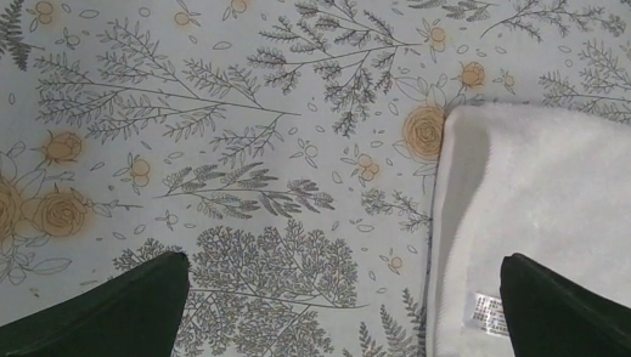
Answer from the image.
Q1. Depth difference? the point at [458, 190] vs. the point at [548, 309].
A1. About 24.0 cm further away.

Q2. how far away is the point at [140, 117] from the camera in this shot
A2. Somewhere near 32.7 cm.

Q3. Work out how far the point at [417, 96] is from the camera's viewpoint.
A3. 36.3 cm.

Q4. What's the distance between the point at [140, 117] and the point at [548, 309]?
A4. That's roughly 27.6 cm.

